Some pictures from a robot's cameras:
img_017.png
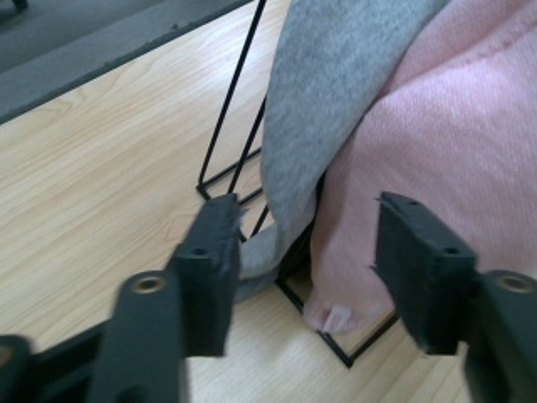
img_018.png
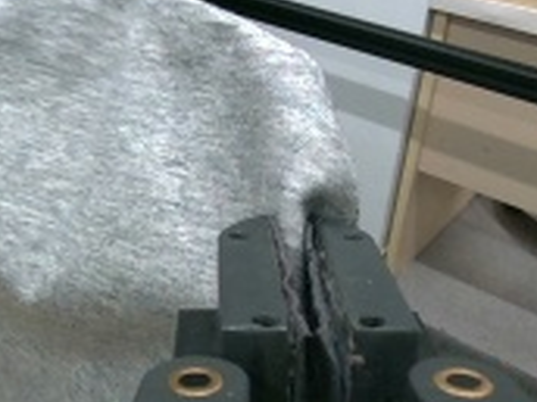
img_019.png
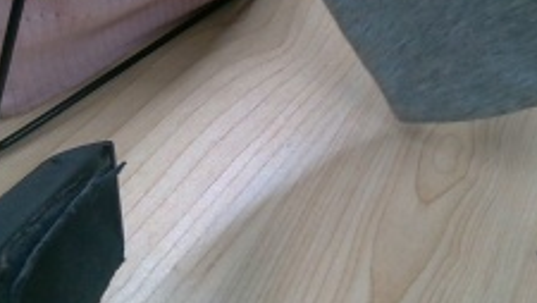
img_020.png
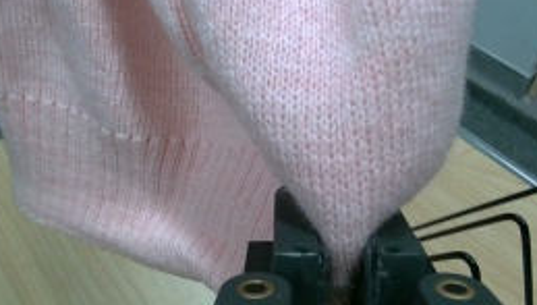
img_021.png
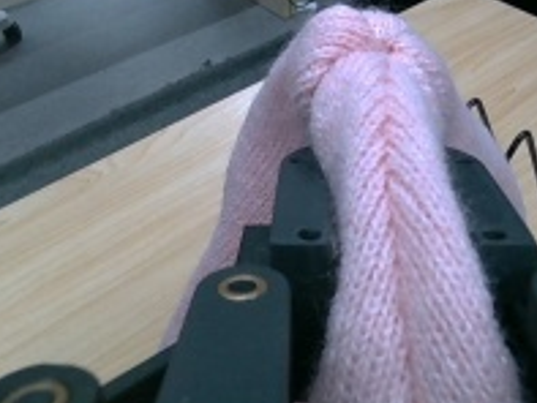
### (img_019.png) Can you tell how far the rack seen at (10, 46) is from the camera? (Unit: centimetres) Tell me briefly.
16.6 cm.

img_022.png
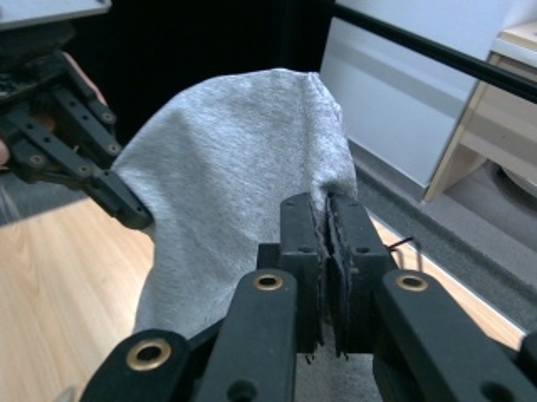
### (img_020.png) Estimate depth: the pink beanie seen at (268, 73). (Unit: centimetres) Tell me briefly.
8.3 cm.

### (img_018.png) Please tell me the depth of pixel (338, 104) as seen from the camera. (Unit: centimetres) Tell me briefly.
Around 151.2 cm.

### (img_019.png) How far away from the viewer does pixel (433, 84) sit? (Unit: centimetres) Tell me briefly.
About 19.0 cm.

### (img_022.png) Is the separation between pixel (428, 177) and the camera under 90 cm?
nope

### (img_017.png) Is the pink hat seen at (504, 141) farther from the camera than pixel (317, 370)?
nope

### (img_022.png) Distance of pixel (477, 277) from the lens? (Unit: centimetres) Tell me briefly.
Pixel (477, 277) sits about 128.6 cm away.

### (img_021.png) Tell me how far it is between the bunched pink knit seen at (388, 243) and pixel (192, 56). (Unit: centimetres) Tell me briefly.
Roughly 168.5 cm.

